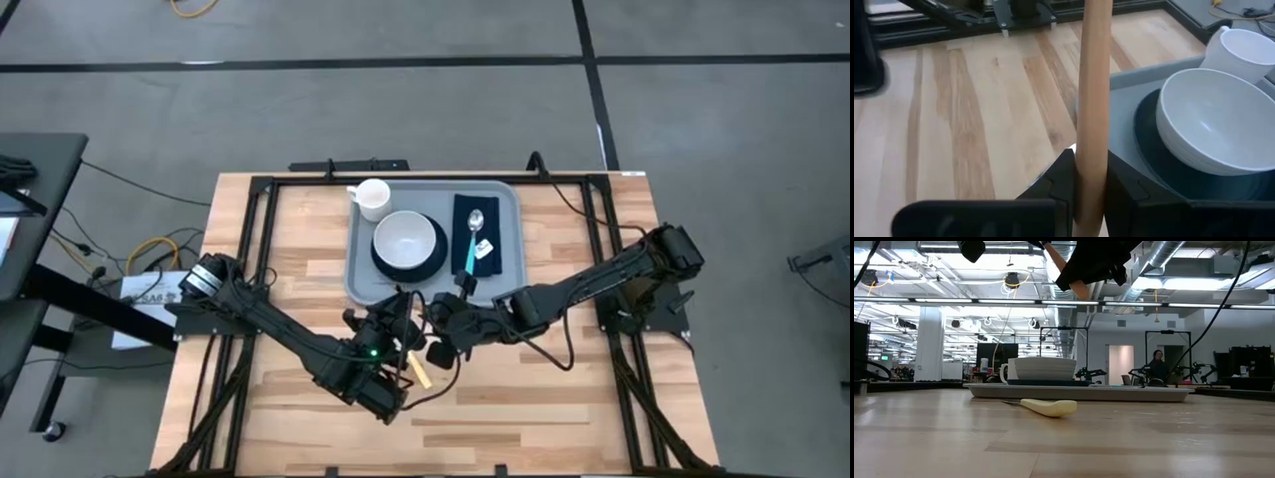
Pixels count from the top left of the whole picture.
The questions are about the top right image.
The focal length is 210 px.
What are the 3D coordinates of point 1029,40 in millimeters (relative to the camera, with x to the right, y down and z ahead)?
(-76, -166, 449)

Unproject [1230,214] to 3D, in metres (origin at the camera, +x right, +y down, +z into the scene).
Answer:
(0.028, 0.016, 0.035)

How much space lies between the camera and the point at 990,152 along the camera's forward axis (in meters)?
0.30

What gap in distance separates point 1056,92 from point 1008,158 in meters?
0.14

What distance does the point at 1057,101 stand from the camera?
1.177 ft

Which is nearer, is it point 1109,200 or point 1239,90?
point 1109,200

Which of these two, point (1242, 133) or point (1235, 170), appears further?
point (1242, 133)

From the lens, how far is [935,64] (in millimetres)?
393

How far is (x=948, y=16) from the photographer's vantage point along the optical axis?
40.8 centimetres

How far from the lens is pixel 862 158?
0.920 feet

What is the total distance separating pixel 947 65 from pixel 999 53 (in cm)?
9.8

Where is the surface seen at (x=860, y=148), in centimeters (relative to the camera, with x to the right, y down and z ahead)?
(-27.9, 4.0, 28.8)

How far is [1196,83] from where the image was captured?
0.999ft

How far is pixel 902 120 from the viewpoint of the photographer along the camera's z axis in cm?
31.8

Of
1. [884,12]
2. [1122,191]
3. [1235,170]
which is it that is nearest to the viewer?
[1122,191]

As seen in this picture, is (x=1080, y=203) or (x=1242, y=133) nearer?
(x=1080, y=203)

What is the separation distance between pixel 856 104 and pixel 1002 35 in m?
0.28

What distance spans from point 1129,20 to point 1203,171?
400mm

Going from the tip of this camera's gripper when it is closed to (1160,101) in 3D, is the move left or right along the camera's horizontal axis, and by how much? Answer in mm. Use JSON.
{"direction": "right", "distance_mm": 105}

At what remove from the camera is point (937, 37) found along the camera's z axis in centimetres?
42.7

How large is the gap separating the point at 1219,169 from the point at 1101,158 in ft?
0.72

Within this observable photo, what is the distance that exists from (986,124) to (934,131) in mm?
73

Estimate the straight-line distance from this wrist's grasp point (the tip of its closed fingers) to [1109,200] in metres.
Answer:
0.03

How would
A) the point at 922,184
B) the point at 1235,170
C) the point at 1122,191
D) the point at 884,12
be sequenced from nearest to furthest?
the point at 1122,191 → the point at 1235,170 → the point at 922,184 → the point at 884,12

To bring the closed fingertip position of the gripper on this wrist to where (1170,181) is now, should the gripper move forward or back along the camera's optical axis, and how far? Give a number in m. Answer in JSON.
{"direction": "forward", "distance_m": 0.152}

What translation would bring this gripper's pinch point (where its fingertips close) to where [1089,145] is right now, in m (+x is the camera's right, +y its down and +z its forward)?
(-0.002, -0.009, -0.028)

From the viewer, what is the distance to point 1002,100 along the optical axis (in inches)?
13.89
